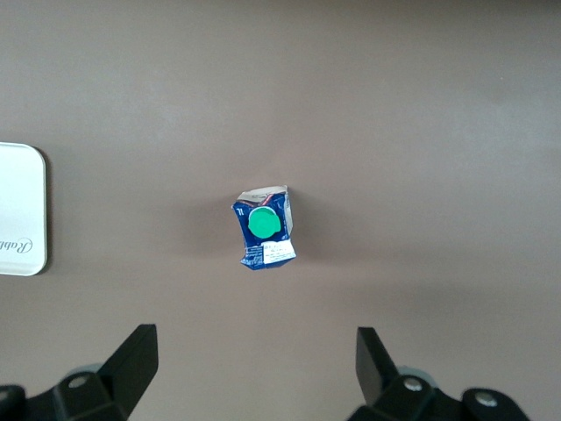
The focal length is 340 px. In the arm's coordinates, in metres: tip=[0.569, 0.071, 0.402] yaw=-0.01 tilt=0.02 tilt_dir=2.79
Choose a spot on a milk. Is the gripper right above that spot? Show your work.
Milk: pixel (266, 228)
Going straight down, the gripper lands at: (274, 245)
Error right in the image ≈ -0.008 m
Error up in the image ≈ 0.020 m
Image right, in the arm's axes = (cos(yaw), sin(yaw)) = (cos(-0.01), sin(-0.01)) = (1.000, -0.010)
Image up, in the arm's axes = (-sin(yaw), cos(yaw)) = (0.010, 1.000)
Move = error right × image right + error up × image up = -0.008 × (1.000, -0.010) + 0.020 × (0.010, 1.000) = (-0.008, 0.020) m
Goal = tip + move = (0.569, 0.071) + (-0.008, 0.020) = (0.561, 0.091) m
Distance to move = √((-0.008)² + 0.020²) = 0.022 m
Lined up (within 0.02 m)? 0.022 ≥ 0.02, so no
